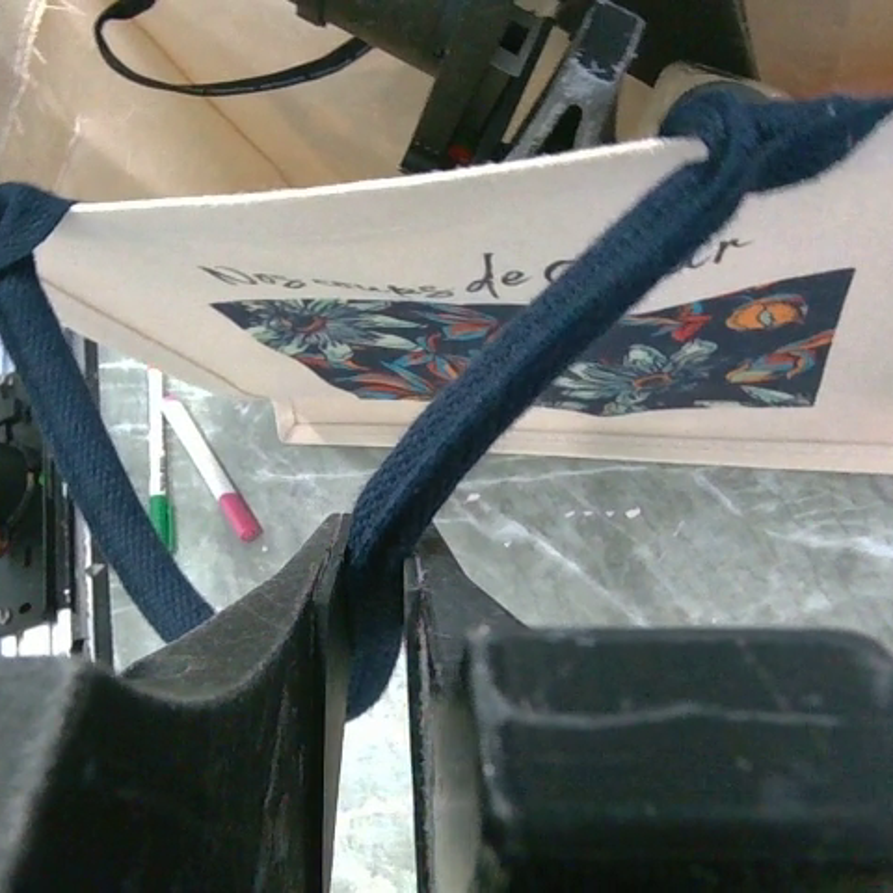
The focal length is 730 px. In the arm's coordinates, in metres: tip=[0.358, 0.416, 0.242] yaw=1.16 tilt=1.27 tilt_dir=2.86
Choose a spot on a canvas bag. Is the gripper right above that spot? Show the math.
Canvas bag: at (836, 298)
Spot straight below the gripper: (589, 635)
Error right in the picture ≈ 0.101 m
Error up in the picture ≈ 0.073 m
Picture right, in the arm's axes = (cos(yaw), sin(yaw)) = (cos(1.16), sin(1.16)) = (0.399, 0.917)
Picture up, in the arm's axes = (-sin(yaw), cos(yaw)) = (-0.917, 0.399)
Move = error right · picture right + error up · picture up = 0.101 · (0.399, 0.917) + 0.073 · (-0.917, 0.399) = (-0.027, 0.122) m
New position = tip + move = (0.358, 0.416) + (-0.027, 0.122) = (0.331, 0.538) m
Length of the move = √((-0.027)² + 0.122²) = 0.125 m
Lined up (within 0.02 m)? 0.125 ≥ 0.02, so no
